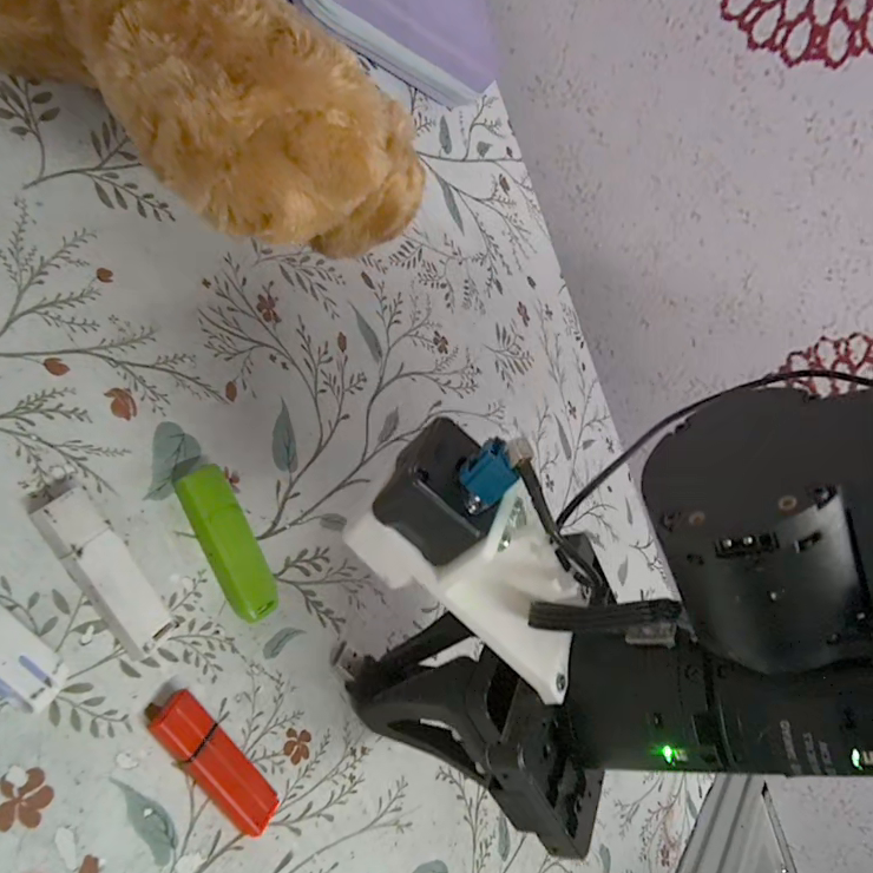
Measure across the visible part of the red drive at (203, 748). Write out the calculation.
Physical size ≈ 5.6 cm
Opposite edges: (164, 705), (268, 821)
Size in pixels = √((268 − 164)² + (821 − 705)²) = 156 px
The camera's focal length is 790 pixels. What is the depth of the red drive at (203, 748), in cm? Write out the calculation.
Depth = focal length × physical size ÷ size in pixels = 790 × 5.6 ÷ 156 = 28.4 cm
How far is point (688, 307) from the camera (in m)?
0.71
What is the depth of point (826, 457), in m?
0.20
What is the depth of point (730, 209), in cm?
67.5
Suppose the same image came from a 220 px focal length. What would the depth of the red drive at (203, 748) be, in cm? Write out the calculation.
Depth = focal length × physical size ÷ size in pixels = 220 × 5.6 ÷ 156 = 7.9 cm
